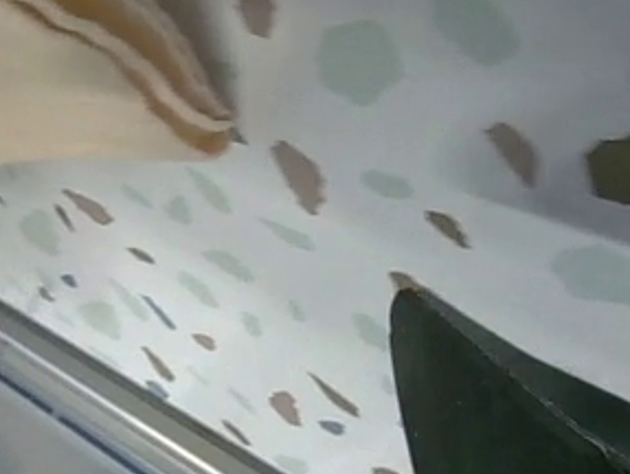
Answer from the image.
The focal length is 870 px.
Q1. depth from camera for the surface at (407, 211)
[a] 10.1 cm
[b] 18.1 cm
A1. b

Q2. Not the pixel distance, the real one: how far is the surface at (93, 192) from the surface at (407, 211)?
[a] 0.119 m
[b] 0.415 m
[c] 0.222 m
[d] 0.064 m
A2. a

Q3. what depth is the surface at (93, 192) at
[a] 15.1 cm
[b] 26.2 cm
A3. b

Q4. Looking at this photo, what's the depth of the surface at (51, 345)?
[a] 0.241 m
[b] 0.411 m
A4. b

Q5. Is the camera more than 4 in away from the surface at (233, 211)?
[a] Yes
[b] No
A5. a

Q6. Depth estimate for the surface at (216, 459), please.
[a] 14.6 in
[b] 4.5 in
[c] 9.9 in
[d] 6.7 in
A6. a

